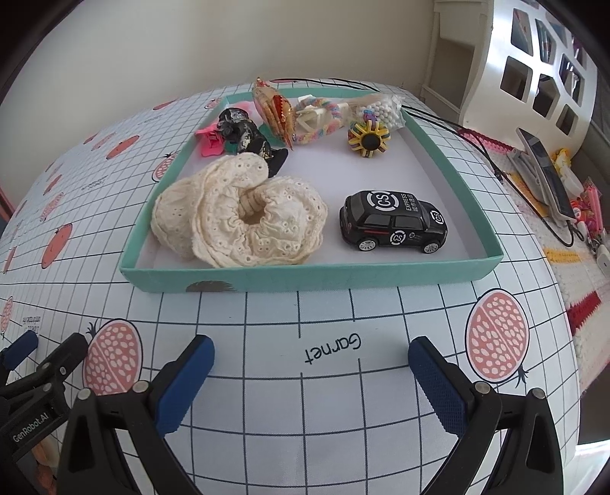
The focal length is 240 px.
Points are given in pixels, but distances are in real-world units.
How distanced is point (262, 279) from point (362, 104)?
0.218m

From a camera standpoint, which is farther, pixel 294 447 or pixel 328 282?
pixel 328 282

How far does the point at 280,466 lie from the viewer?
0.082 metres

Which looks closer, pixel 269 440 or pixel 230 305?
pixel 269 440

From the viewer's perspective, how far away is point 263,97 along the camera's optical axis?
0.176 m

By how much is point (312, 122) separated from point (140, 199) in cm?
18.6

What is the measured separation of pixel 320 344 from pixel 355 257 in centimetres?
5.7

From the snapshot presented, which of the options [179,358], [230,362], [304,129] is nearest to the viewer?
[179,358]

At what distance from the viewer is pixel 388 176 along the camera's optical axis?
0.184m

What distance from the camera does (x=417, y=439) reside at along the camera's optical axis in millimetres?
86

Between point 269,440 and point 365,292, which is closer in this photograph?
point 269,440

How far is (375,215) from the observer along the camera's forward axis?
0.125 meters

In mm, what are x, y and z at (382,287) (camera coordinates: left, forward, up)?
(-42, 129, -10)

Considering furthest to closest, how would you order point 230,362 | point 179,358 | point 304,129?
point 304,129 → point 230,362 → point 179,358

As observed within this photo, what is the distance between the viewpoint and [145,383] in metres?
0.063

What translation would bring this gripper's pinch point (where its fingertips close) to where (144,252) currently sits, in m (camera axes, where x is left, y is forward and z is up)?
(0.114, 0.004, 0.048)

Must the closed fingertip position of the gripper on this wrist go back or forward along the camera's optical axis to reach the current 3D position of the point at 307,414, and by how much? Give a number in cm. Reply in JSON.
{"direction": "back", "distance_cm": 3.2}

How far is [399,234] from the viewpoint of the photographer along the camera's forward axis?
0.132 meters

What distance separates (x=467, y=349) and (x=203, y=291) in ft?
0.519

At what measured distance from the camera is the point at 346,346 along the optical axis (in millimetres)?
115

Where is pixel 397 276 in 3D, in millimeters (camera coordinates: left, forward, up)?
(-47, 120, -4)

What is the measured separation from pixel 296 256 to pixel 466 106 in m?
0.378

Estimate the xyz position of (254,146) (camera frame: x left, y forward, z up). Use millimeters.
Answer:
(40, 155, 91)

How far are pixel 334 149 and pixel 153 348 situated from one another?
21.9 centimetres

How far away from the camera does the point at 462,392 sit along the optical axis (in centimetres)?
6.4

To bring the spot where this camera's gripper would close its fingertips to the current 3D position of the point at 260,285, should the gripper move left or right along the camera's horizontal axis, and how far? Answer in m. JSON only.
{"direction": "left", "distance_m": 0.026}

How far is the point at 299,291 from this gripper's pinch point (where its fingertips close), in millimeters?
25
